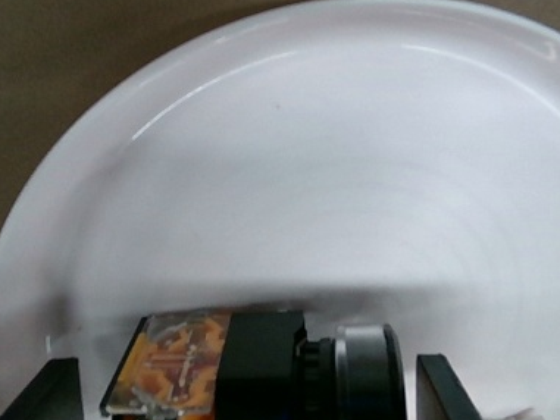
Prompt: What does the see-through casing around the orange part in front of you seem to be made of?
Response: It seems to be made of clear plastic.

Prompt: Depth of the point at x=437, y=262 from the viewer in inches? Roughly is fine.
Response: about 6in

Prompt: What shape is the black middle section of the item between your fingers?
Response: Boxy, with straight edges

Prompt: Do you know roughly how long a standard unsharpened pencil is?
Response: A standard unsharpened pencil is about 19 cm long.

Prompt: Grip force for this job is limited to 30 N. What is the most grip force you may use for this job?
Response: You may use at most 30 N of grip force.

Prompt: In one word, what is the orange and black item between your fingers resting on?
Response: Plate

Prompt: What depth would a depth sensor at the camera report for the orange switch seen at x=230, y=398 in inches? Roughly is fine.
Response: about 5in

